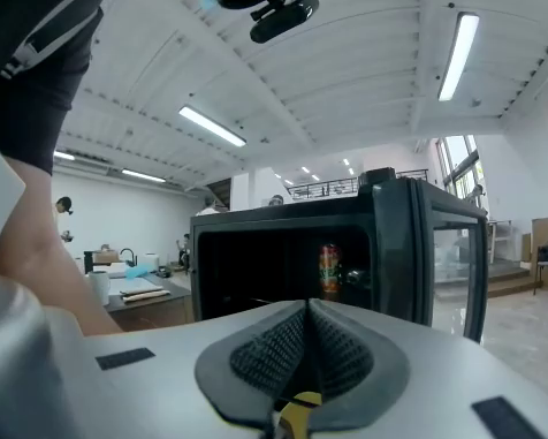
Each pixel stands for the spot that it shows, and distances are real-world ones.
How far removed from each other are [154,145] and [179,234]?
307.8 cm

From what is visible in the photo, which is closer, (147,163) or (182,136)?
(182,136)

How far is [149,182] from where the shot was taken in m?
5.094

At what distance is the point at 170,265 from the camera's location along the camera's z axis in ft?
18.243

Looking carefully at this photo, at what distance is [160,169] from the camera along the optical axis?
483.6 centimetres

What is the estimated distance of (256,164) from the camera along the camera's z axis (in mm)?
4500

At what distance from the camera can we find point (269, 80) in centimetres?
204.3

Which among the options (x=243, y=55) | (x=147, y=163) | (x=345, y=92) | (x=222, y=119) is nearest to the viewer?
(x=243, y=55)

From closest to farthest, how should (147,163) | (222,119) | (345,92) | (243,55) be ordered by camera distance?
1. (243,55)
2. (345,92)
3. (222,119)
4. (147,163)

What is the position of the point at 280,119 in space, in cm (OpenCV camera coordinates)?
(6.2, -172.1, 273.2)

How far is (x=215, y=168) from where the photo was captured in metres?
5.104

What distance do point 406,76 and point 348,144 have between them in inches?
71.46

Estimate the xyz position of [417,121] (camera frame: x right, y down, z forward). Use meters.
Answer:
(2.485, -1.764, 2.159)

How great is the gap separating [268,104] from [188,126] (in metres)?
1.767

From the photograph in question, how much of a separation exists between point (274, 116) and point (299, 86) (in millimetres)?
811

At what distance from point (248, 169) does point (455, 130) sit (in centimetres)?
494.1

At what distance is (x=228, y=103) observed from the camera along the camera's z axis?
2522 mm

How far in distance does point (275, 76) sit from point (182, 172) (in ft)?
13.777

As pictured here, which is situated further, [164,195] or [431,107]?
[164,195]

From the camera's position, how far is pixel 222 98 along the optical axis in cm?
241.0

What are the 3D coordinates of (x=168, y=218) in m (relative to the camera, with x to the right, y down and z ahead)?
(-3.542, -0.015, 5.562)

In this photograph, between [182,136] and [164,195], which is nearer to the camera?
[182,136]

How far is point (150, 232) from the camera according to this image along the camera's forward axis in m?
5.166
